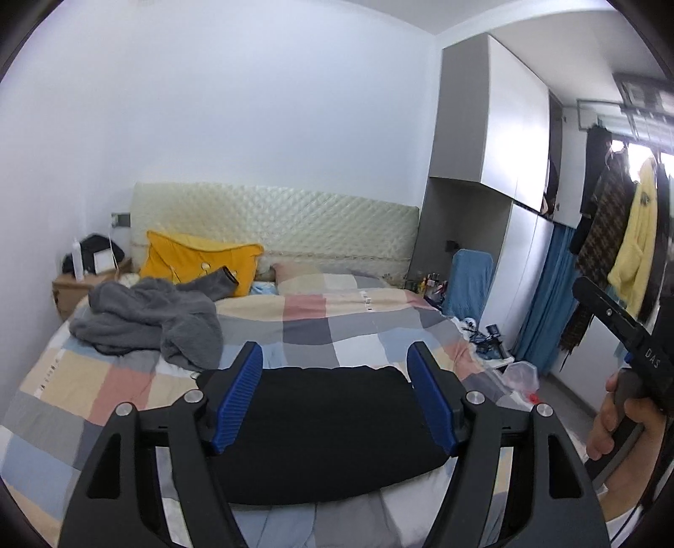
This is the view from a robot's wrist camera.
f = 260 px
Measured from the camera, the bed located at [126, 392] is 0.478m away.
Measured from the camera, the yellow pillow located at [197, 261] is 1.161m away.
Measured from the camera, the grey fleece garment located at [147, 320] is 0.693m away.
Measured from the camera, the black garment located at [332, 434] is 0.402m away.
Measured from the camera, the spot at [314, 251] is 1.465m away.
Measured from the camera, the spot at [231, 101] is 1.125m away.
